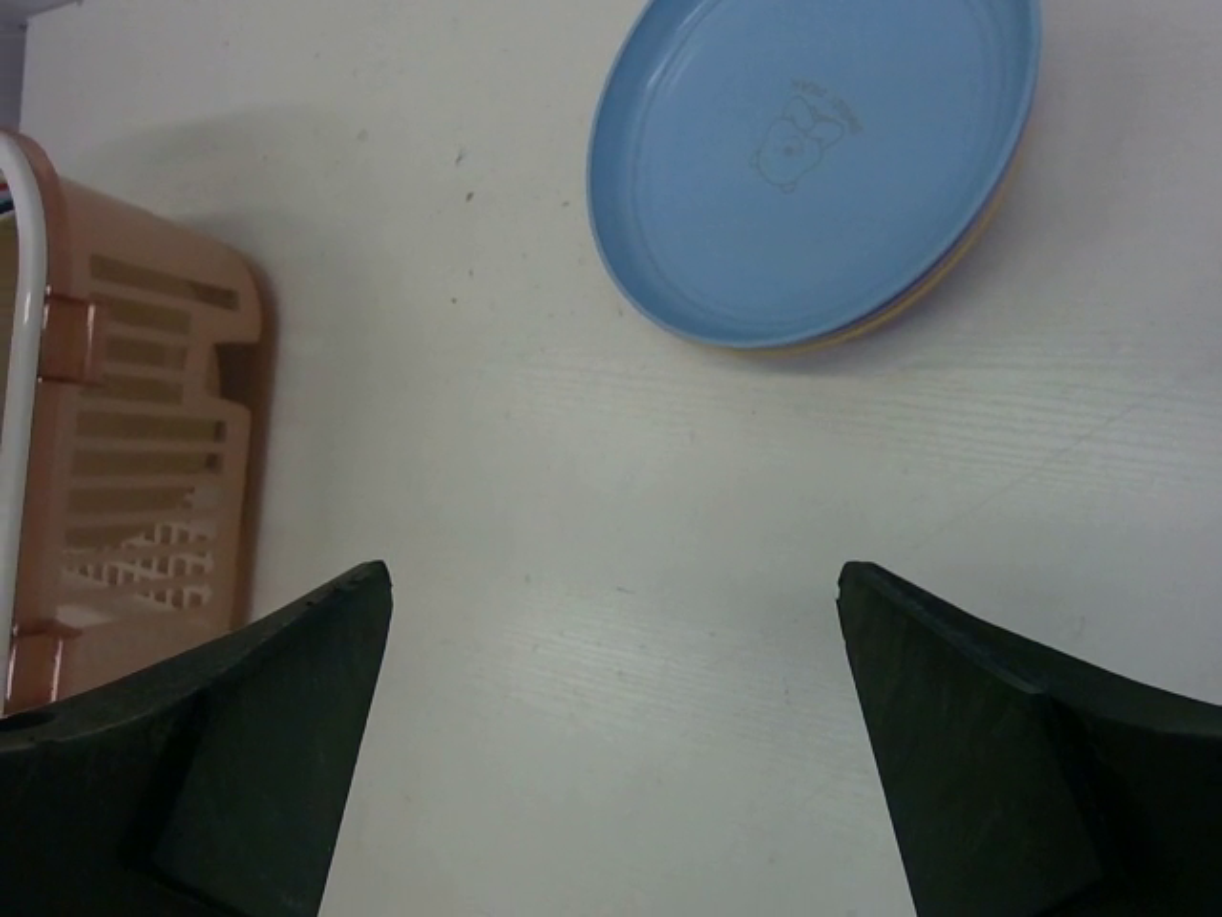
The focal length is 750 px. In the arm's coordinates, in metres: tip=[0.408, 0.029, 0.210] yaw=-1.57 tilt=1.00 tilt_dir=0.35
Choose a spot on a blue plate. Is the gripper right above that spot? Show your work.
Blue plate: at (812, 163)
Spot straight below the gripper: (842, 544)
Offset right in the picture ≈ 0.000 m
Offset up in the picture ≈ 0.166 m
Picture right, in the arm's axes = (cos(yaw), sin(yaw)) = (cos(-1.57), sin(-1.57)) = (0.001, -1.000)
Picture up, in the arm's axes = (-sin(yaw), cos(yaw)) = (1.000, 0.001)
Move = offset right × picture right + offset up × picture up = 0.000 × (0.001, -1.000) + 0.166 × (1.000, 0.001) = (0.166, 0.000) m
Goal = tip + move = (0.408, 0.029) + (0.166, 0.000) = (0.574, 0.029) m
Length of the move = √(0.166² + 0.000²) = 0.166 m
Lined up (within 0.02 m)? 0.166 ≥ 0.02, so no
